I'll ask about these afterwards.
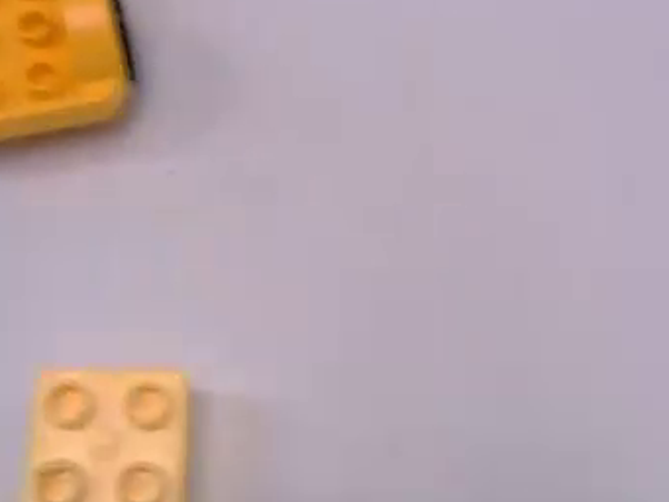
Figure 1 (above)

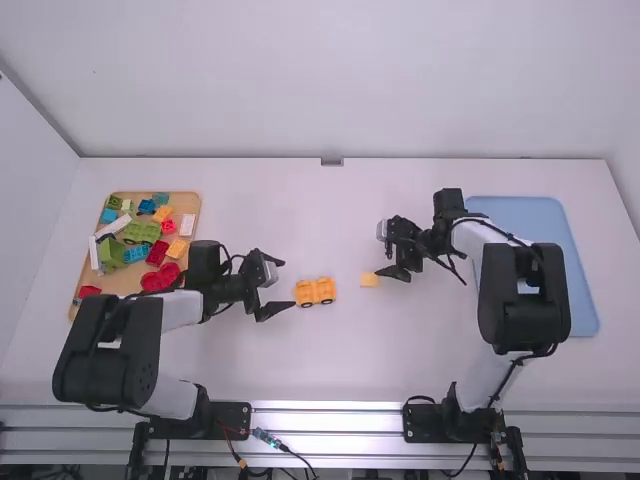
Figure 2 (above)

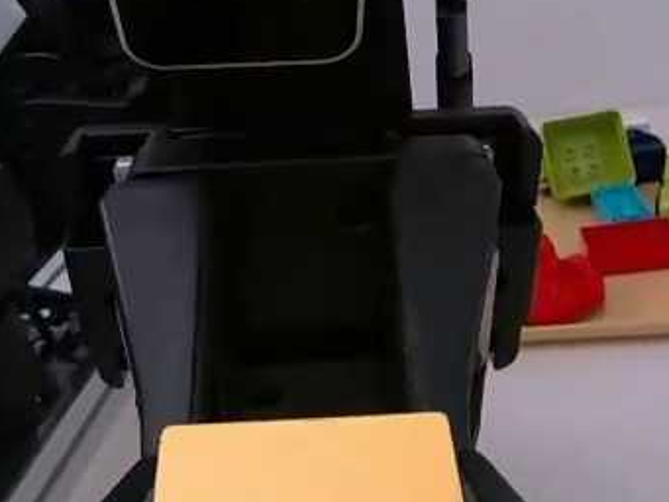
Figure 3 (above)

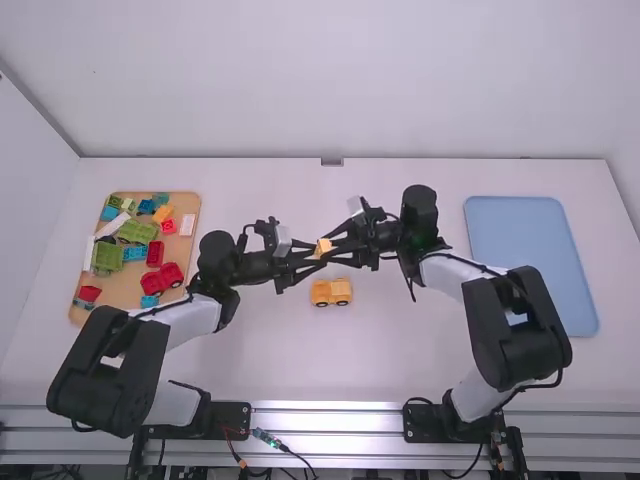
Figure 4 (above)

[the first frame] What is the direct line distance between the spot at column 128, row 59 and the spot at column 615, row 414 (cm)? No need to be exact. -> 15
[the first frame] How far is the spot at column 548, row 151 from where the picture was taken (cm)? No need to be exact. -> 22
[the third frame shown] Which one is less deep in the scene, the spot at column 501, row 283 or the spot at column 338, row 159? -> spot at column 338, row 159
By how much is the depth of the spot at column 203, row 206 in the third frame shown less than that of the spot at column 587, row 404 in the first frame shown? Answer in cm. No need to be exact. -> 5
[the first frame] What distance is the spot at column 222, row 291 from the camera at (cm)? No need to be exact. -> 19
